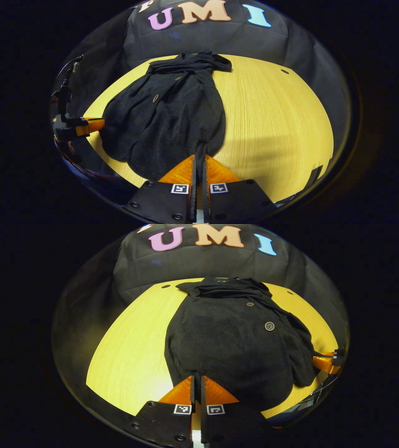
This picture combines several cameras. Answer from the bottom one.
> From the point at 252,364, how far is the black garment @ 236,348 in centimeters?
About 4.2cm
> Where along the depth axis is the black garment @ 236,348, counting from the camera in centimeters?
About 16.1cm
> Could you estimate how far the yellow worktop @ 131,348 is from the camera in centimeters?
About 18.0cm
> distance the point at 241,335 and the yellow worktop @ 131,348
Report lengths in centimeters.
About 23.6cm
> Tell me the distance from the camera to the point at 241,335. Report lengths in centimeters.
About 17.7cm
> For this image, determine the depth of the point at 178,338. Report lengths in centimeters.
About 18.6cm
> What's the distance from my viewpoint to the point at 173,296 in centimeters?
About 33.5cm
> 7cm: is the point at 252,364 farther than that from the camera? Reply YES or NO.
YES
